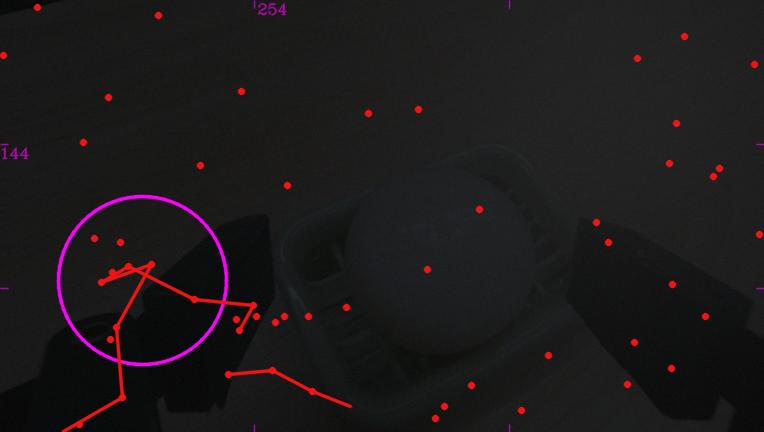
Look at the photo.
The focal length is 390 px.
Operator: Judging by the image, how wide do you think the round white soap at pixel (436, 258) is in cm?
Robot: Roughly 6 centimeters
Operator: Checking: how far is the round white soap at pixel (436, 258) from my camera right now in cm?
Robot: Roughly 13 centimeters
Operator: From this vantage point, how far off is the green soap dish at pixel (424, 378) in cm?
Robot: Roughly 13 centimeters
